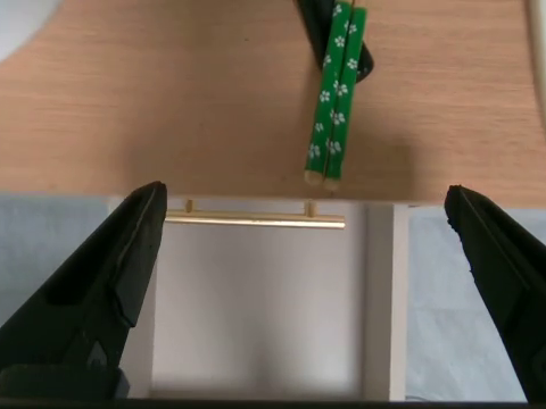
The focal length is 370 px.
* **point (471, 387) distance from viewpoint (centimeters):** 91.7
* **distance from point (215, 267) to point (471, 387) (centimeters):** 78.8
* **Distance (point (511, 26), point (289, 383)) (centimeters):** 52.4
* **camera-to-point (90, 57) distance (centimeters):** 16.3
* **distance from camera to point (511, 26) (centimeters):** 16.1
